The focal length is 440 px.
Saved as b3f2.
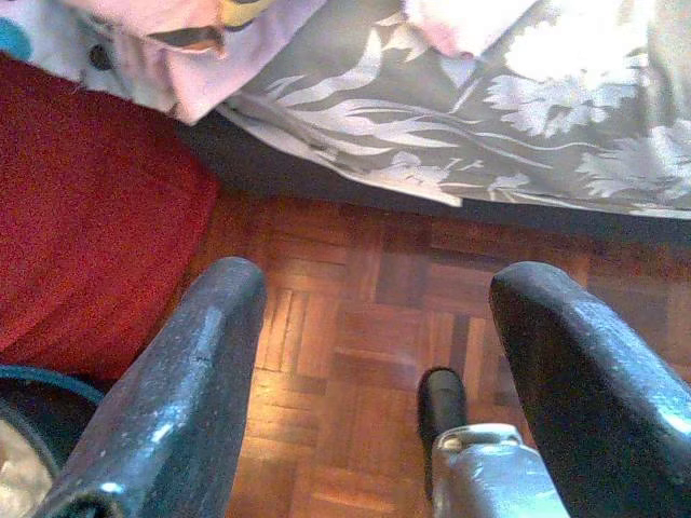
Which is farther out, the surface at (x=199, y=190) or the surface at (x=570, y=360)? The surface at (x=199, y=190)
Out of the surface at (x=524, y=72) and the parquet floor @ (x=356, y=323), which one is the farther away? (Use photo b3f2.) The parquet floor @ (x=356, y=323)
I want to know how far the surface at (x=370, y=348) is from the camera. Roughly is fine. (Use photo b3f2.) 68 cm
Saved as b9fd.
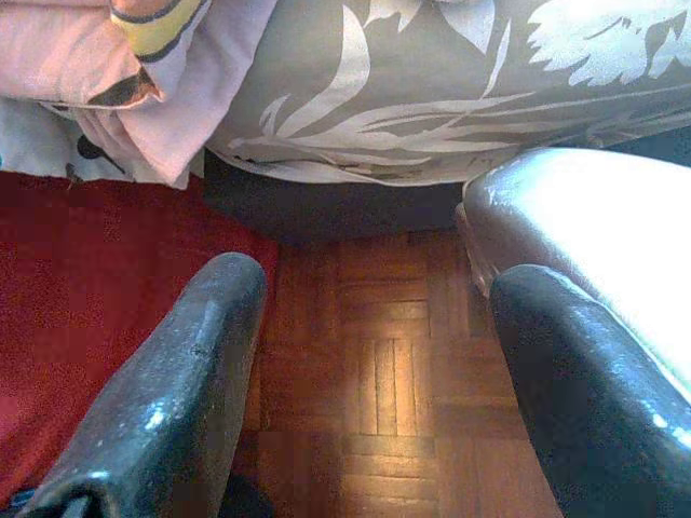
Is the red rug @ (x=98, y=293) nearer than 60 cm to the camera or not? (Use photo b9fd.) Yep
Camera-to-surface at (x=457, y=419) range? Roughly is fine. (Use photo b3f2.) 61 cm
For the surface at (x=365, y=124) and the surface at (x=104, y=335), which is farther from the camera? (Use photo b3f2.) The surface at (x=104, y=335)
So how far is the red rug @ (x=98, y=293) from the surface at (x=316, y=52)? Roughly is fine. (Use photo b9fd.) 33 cm
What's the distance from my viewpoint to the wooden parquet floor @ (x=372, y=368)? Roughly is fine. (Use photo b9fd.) 62 cm
